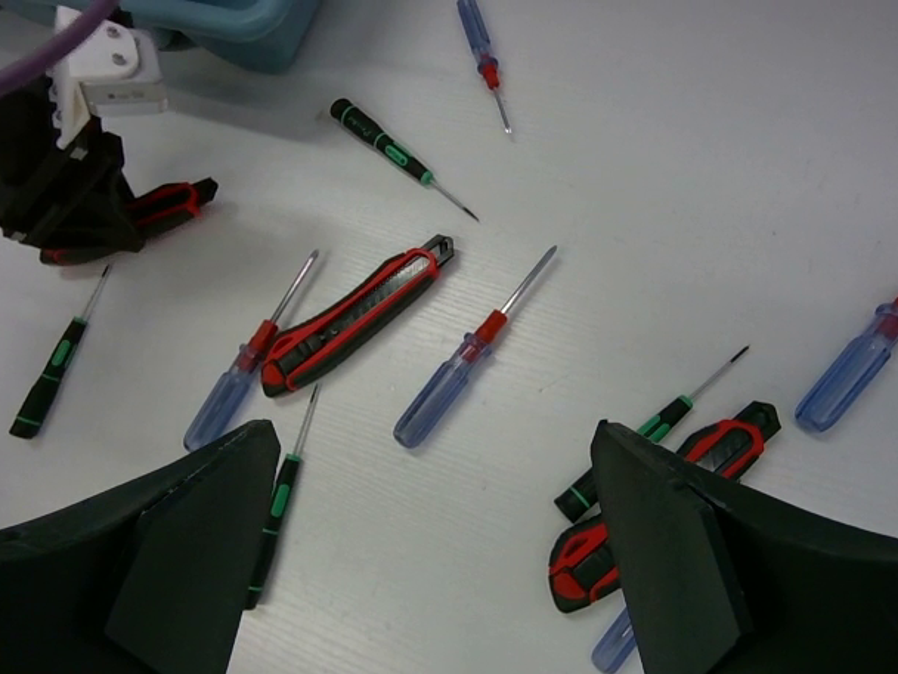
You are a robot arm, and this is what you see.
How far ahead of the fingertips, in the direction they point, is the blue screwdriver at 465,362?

The blue screwdriver at 465,362: 5.9 in.

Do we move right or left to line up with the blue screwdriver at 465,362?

Right, I think.

